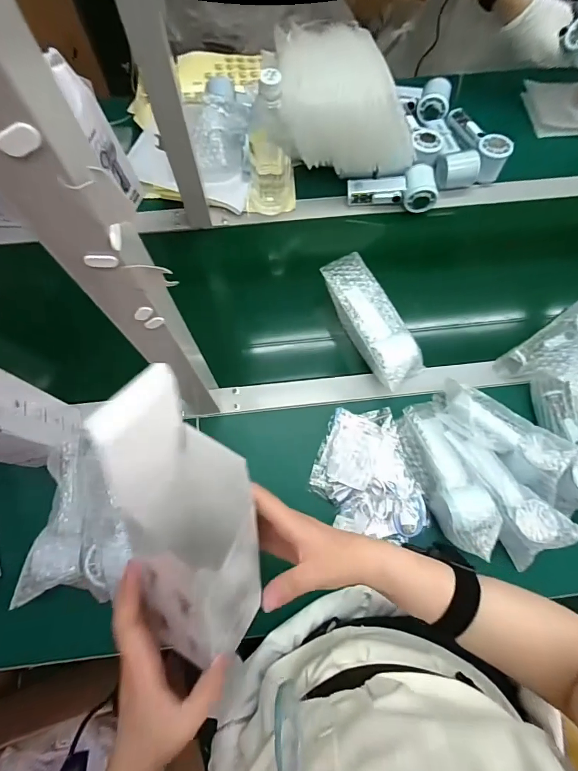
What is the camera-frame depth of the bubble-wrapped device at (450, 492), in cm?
53.5
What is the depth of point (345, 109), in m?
0.580
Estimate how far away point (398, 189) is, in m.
0.666
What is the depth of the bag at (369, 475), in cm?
55.3
